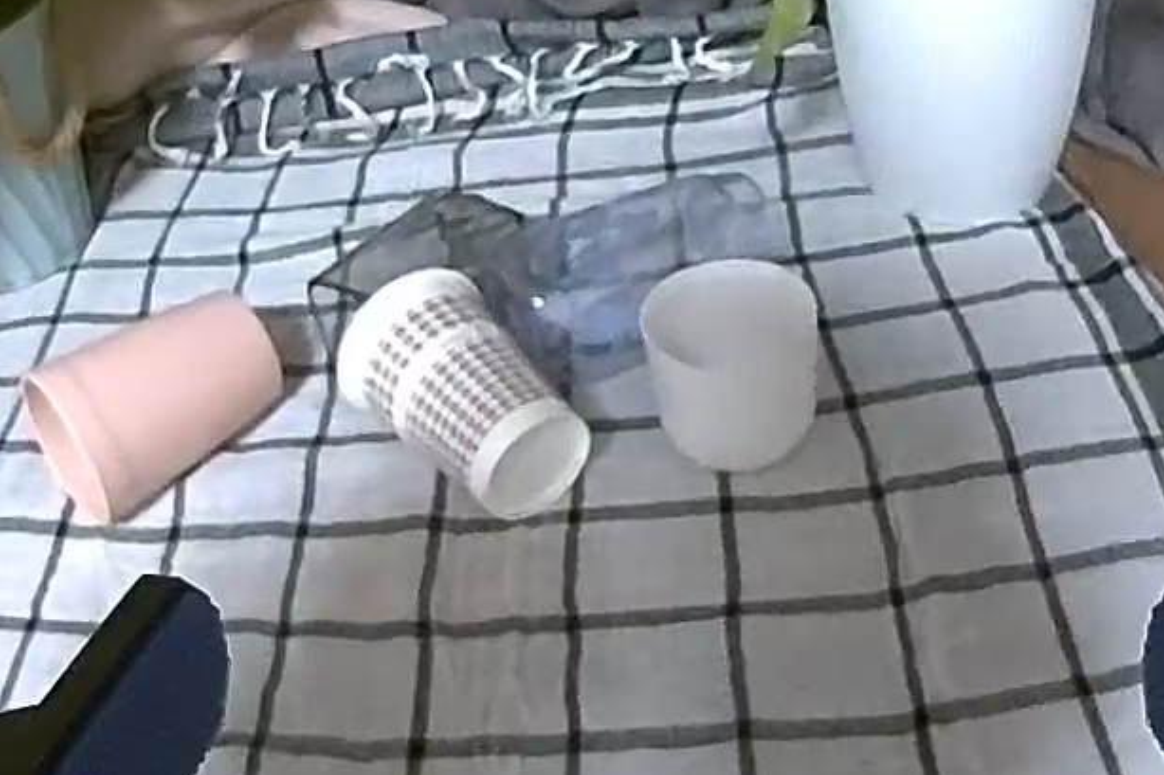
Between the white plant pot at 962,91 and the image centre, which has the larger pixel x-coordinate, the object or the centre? the object
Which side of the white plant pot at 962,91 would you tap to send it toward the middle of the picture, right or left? right
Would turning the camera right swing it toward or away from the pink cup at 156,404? away from
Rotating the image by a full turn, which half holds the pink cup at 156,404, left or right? left
